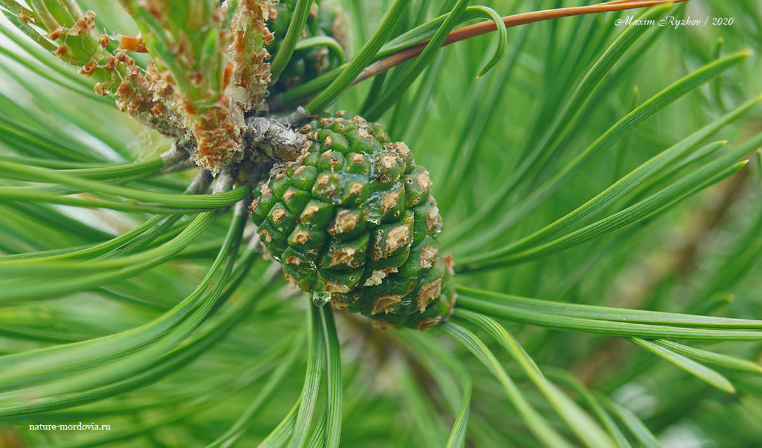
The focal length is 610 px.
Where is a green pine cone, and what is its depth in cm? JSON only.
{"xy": [359, 226], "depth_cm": 8.9}
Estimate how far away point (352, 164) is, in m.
0.090
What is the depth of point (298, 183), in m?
0.089
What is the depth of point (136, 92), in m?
0.092
